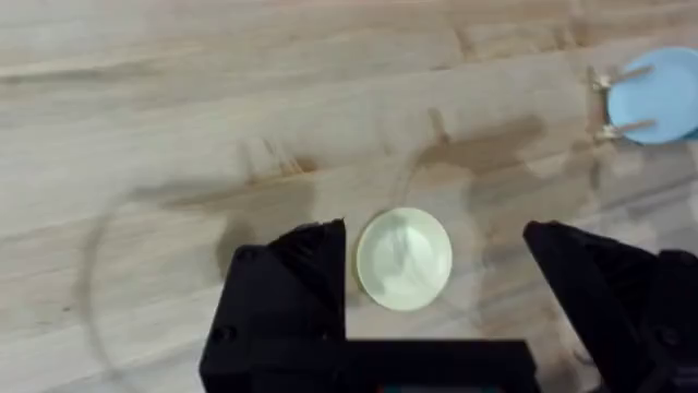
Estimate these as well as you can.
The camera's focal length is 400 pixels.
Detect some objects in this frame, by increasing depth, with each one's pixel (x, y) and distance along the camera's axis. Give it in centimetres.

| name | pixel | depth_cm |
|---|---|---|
| white bowl | [405, 257] | 44.5 |
| blue plate | [666, 95] | 52.3 |

